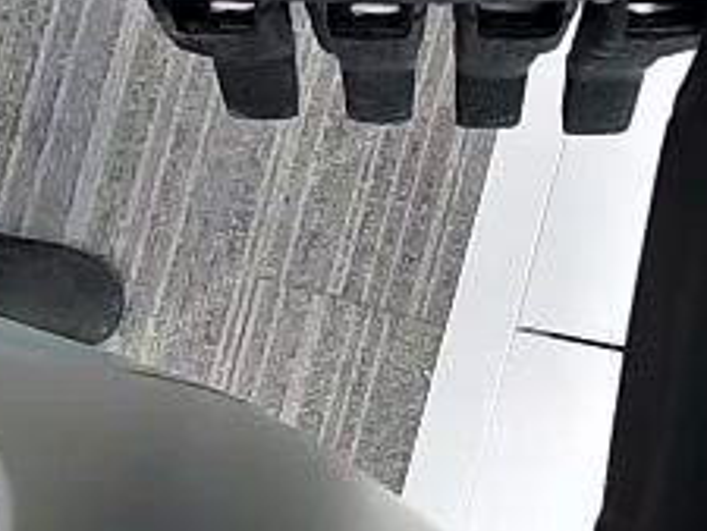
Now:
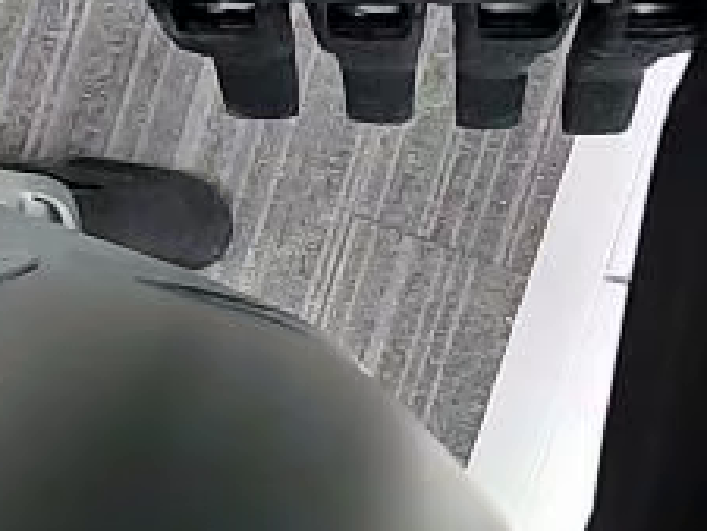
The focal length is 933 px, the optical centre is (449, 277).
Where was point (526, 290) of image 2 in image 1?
[443, 343]
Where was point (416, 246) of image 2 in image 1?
[326, 304]
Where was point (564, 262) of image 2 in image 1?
[479, 312]
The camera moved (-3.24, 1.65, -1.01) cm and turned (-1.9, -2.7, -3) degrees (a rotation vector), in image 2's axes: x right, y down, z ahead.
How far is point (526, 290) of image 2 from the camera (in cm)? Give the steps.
Same point in image 1: (443, 343)
Lens distortion: small
With the camera's turn undone = (443, 343) rotated by (1.9, 2.7, 3) degrees = (484, 313)
Disparity in x = 484 - 526 = -42 px
Pixels from centre = 484 - 449 = 35 px
Depth = (focal length * move right - pixels from centre * move ahead) / disparity = (933 * (-3.24) - 35 * (-1.01)) / (-42) = (-3022.92 - (-35.35)) / (-42) = -2987.57 / (-42) = 71.1 cm
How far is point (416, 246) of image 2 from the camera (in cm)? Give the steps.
Same point in image 1: (326, 304)
Lens distortion: small
With the camera's turn undone = (326, 304) rotated by (1.9, 2.7, 3) degrees = (370, 268)
Disparity in x = 370 - 416 = -46 px
Pixels from centre = 370 - 449 = -79 px
Depth = (focal length * move right - pixels from centre * move ahead) / disparity = (933 * (-3.24) - (-79) * (-1.01)) / (-46) = (-3022.92 - 79.79) / (-46) = -3102.71 / (-46) = 67.5 cm
